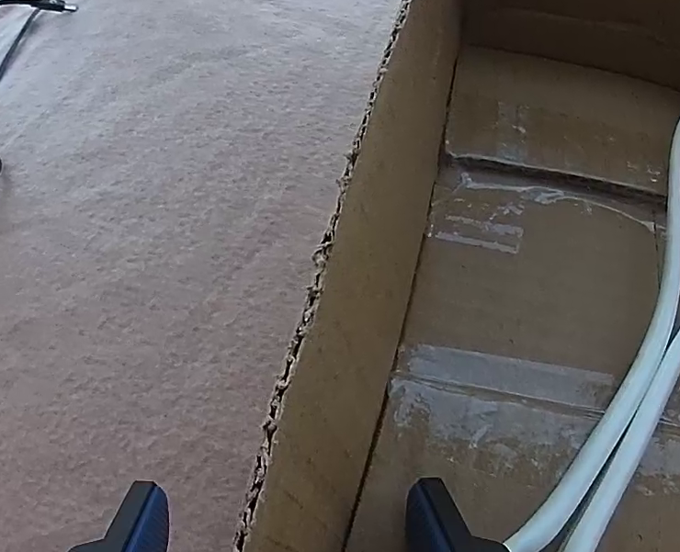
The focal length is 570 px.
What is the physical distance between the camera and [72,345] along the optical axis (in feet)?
0.54

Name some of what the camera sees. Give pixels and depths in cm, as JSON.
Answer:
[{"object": "white two-armed massager", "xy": [640, 417], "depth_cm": 12.0}]

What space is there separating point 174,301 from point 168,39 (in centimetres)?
16.4

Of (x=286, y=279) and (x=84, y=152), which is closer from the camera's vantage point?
(x=286, y=279)

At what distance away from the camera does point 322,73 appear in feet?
0.76

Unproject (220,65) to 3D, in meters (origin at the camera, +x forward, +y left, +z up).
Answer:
(0.244, 0.052, 0.097)

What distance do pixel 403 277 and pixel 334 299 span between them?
5.4cm

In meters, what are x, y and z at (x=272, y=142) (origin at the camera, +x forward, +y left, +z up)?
(0.208, 0.025, 0.050)

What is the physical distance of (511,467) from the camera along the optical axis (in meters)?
0.13

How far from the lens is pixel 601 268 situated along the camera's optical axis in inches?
6.39

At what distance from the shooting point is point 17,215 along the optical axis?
7.92 inches

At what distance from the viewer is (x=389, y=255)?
0.13 meters

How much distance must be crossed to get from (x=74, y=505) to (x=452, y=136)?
0.17m

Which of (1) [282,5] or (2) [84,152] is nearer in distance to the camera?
(2) [84,152]

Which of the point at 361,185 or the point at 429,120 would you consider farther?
the point at 429,120

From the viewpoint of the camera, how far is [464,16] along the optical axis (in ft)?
0.73

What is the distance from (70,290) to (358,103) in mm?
129

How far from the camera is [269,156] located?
0.20 m
